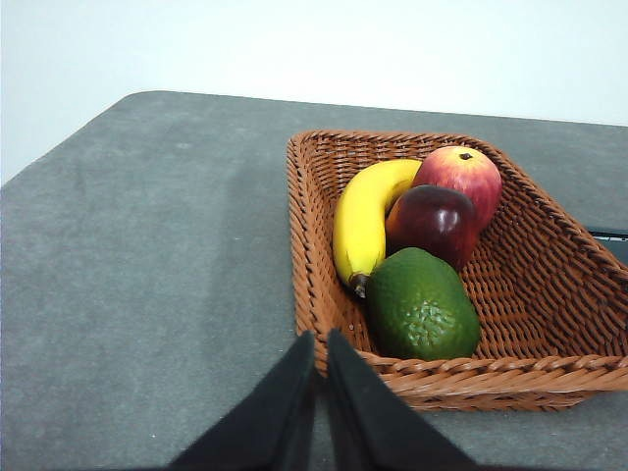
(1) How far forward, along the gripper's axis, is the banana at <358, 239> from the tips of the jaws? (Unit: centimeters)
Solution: The forward distance from the fingertips along the approach axis to the banana at <358, 239> is 17.5cm.
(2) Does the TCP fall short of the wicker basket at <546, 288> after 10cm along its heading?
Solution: Yes
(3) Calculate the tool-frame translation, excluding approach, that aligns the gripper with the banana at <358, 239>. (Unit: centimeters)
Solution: To line the gripper up with the banana at <358, 239> in its own frame, it should move 2.4cm right and 3.7cm down.
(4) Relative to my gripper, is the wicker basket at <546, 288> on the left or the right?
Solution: Aligning the TCP with the wicker basket at <546, 288> requires a shift to the right.
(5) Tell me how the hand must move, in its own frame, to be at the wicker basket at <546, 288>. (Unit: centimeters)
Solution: The TCP reaches the wicker basket at <546, 288> after a tool-frame translation of 14.9cm right, 6.7cm down and 16.3cm forward.
